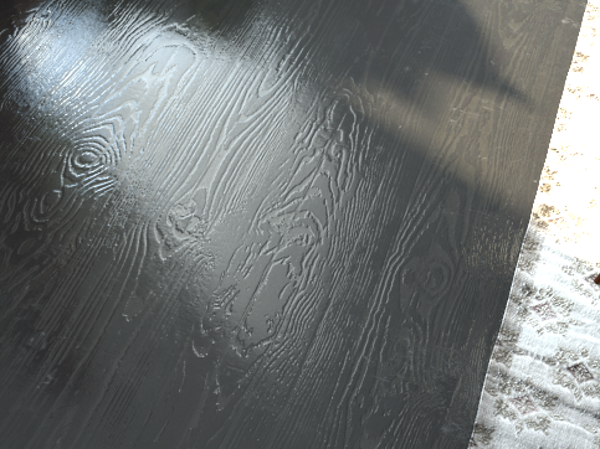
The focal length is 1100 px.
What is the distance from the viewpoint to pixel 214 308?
2247 mm

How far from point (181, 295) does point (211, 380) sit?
0.21 m

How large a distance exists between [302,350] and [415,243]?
1.36 ft

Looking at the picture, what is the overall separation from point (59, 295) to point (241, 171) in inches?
21.5

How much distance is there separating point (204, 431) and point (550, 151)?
120cm

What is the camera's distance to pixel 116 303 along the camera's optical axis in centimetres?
222

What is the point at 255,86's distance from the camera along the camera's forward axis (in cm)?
275

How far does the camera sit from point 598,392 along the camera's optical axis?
7.35 ft

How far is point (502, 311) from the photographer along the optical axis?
2358mm

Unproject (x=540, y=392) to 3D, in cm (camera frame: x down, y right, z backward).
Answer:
(34, 48, -221)

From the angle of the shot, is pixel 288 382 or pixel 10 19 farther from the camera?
pixel 10 19

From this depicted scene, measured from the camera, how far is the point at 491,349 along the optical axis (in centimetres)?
228

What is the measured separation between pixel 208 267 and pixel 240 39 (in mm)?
804

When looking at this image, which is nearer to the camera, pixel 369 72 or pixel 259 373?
pixel 259 373

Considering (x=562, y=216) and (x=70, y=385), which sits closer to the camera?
(x=70, y=385)

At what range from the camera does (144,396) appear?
2.08m

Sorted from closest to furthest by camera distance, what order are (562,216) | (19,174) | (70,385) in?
1. (70,385)
2. (19,174)
3. (562,216)

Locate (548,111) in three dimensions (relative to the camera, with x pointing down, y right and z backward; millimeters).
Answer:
(-295, 644, -2863)

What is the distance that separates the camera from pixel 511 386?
221 centimetres

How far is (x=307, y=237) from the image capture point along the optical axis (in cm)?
242

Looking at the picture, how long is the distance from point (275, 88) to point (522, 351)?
0.93 m

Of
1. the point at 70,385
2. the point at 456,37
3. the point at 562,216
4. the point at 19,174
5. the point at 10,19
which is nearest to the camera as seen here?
the point at 70,385

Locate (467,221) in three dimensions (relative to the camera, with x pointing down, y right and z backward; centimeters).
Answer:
(-1, 38, -253)
